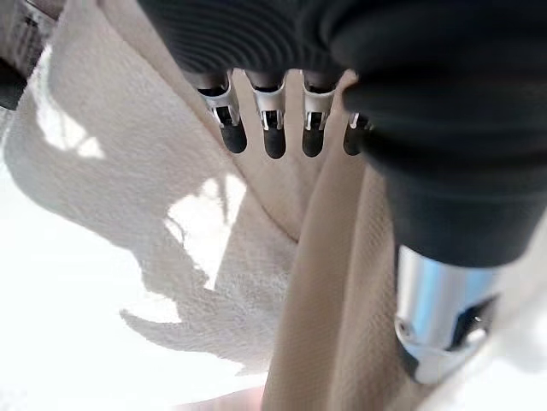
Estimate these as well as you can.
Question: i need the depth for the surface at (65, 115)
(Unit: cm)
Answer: Approximately 32.8 centimeters.

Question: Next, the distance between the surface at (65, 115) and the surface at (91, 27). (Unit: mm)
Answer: They're about 106 millimeters apart.

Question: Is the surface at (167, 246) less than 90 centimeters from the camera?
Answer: Yes

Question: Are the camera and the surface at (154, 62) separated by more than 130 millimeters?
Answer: Yes

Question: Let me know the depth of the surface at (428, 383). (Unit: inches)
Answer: I'd estimate 4.7 inches.

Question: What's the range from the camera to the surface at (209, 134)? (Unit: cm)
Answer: Maybe 32.3 centimeters.

